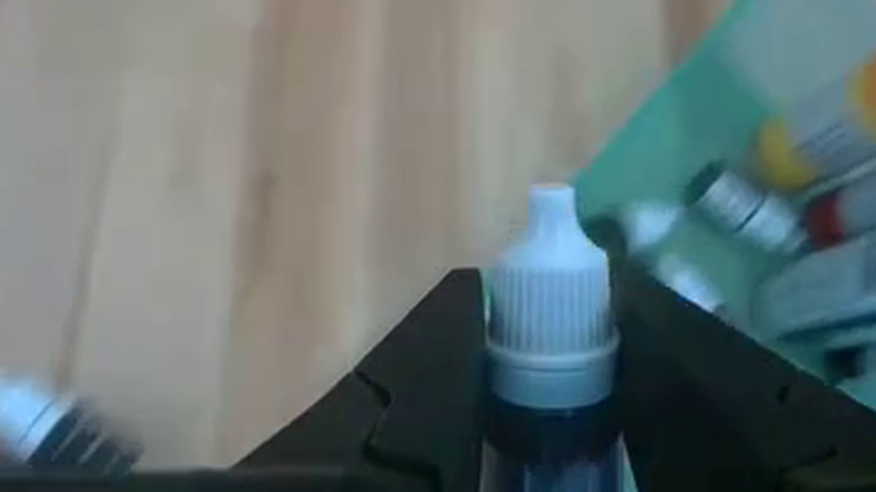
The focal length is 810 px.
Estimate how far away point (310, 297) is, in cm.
27.2
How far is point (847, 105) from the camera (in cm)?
29.7
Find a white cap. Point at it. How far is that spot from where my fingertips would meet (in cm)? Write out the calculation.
Where the fingertips would meet: pixel (546, 300), depth: about 10.9 cm
White cap: pixel (553, 330), depth: about 9.4 cm
Forward = object depth - fingertip depth = 9.4 - 10.9 = -1.5 cm
Right of the fingertips: about -0.1 cm
Down from the fingertips: about 0.1 cm
Straight-line distance = sqrt(forward^2 + right^2 + down^2) = sqrt((-1.5)^2 + (-0.1)^2 + 0.1^2) = 1.5 cm
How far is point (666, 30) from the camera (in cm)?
36.1
